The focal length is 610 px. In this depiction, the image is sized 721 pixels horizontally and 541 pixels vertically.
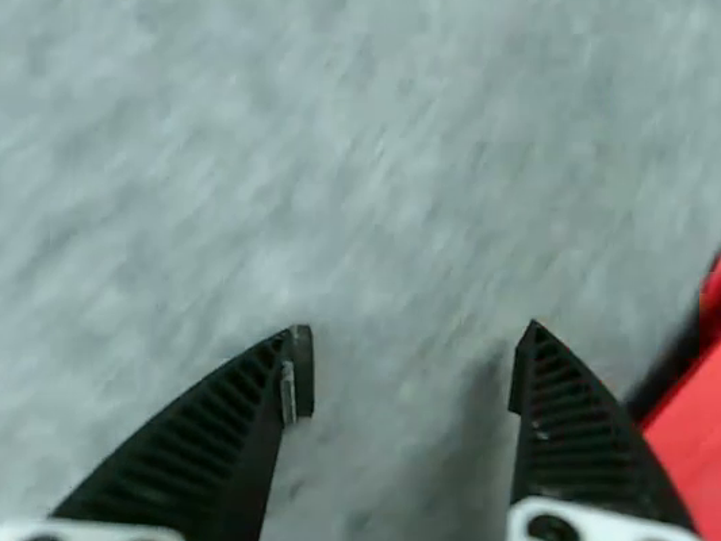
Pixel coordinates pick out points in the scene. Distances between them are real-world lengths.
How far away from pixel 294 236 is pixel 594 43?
0.254ft

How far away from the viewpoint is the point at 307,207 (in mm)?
123

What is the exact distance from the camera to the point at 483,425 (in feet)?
0.474

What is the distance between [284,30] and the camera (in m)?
0.116

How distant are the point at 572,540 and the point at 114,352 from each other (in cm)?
8.6

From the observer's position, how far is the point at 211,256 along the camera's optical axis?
120mm

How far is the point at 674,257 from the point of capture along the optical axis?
5.92 inches

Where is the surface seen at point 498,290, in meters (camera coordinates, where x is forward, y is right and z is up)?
(0.139, 0.031, -0.004)

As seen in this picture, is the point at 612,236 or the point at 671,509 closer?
the point at 671,509

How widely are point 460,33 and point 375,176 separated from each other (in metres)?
0.034

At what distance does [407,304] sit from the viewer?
0.133 m

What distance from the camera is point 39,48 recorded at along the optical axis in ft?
0.347

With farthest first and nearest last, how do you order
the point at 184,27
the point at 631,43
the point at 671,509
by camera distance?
the point at 631,43
the point at 184,27
the point at 671,509

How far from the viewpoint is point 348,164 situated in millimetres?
124

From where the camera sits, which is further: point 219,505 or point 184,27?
point 184,27

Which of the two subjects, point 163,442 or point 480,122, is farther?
point 480,122

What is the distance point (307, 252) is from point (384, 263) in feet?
0.055

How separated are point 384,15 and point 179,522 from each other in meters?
0.096

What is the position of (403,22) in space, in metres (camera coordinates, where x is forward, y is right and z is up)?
(0.121, 0.009, 0.050)

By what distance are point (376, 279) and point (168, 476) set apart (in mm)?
59

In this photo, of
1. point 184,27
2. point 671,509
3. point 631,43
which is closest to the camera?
point 671,509

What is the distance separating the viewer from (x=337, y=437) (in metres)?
0.135

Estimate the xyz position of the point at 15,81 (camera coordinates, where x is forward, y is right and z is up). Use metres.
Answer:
(0.106, -0.061, 0.033)
